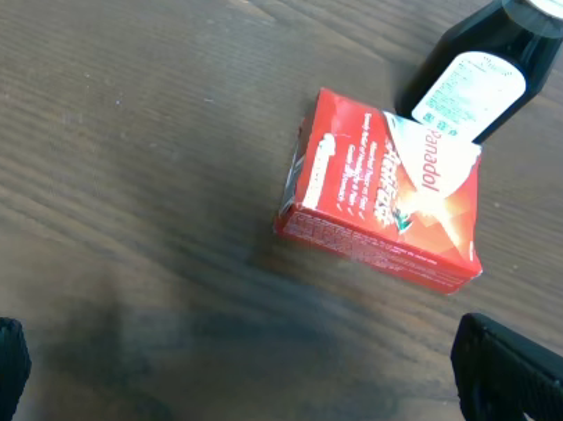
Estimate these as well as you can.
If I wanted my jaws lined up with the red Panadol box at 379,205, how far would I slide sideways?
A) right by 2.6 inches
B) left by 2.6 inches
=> A
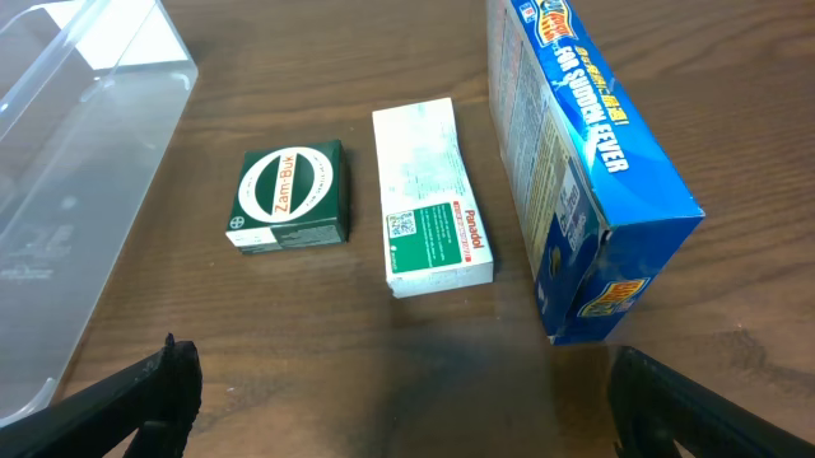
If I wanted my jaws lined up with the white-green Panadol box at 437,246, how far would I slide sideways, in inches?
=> right by 0.6 inches
